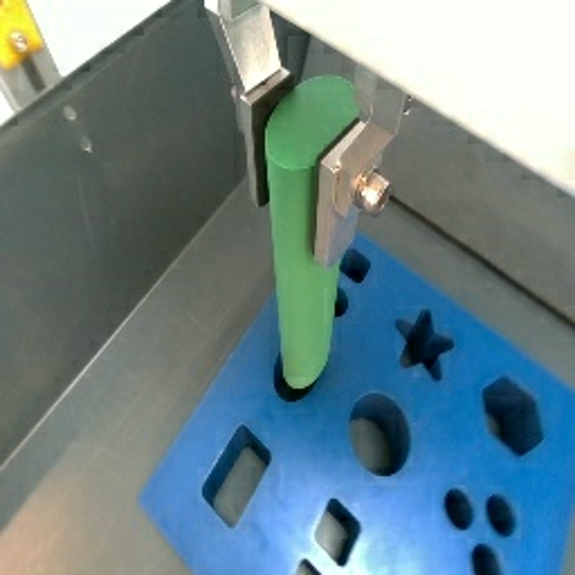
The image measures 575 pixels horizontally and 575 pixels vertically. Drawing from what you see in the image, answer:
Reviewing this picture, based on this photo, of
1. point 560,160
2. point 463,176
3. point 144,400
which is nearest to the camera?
point 560,160

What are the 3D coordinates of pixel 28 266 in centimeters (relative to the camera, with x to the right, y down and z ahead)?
(-18.5, -1.2, 25.3)

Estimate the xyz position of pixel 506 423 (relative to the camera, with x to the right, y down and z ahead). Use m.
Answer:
(0.182, 0.083, 0.281)

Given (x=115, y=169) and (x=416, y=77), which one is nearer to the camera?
(x=416, y=77)

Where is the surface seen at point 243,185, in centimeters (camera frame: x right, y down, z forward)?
(-4.3, -8.8, 40.2)

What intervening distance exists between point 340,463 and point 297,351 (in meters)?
0.078

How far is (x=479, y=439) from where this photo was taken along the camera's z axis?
242 mm

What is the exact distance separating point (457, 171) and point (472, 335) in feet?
0.476

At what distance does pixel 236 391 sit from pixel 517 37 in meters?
0.225

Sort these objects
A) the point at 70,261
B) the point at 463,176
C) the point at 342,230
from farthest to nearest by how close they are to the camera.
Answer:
1. the point at 463,176
2. the point at 70,261
3. the point at 342,230

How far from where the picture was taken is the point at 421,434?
243mm

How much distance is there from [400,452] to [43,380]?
0.287 metres

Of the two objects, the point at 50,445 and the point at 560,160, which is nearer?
the point at 560,160

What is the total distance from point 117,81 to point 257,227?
0.164 metres

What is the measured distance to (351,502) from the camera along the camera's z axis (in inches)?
8.87

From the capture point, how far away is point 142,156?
301 mm

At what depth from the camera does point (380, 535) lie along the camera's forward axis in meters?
0.217

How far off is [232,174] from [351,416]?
0.234 m

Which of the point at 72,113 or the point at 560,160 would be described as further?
the point at 72,113

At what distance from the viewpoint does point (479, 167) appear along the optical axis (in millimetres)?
344

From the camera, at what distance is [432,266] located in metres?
0.359

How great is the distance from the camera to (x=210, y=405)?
0.818ft

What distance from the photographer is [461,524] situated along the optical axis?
0.755 ft
